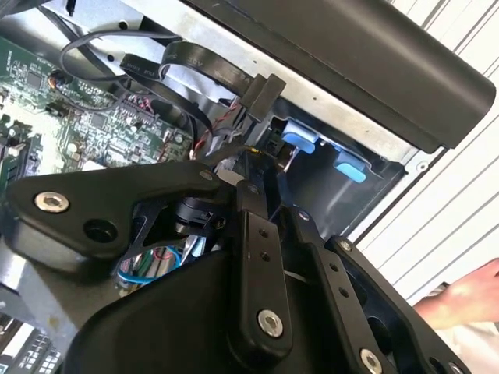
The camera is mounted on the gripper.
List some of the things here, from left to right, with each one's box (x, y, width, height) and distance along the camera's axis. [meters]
green circuit board: [0, 38, 192, 154], 0.289 m
black flat cable: [120, 54, 93, 79], 0.138 m
black flat cable: [159, 41, 94, 56], 0.095 m

